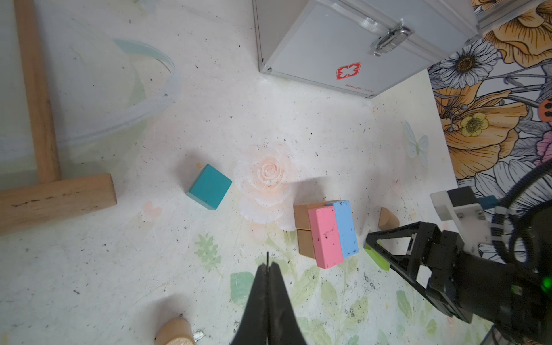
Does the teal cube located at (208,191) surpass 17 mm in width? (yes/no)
Yes.
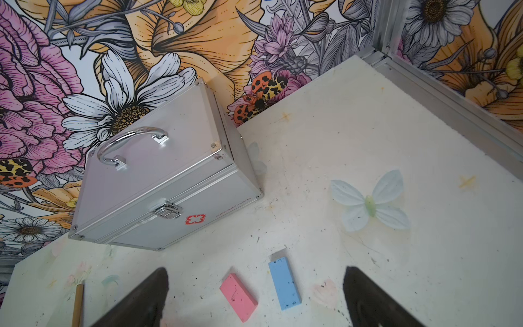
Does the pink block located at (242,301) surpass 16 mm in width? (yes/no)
Yes.
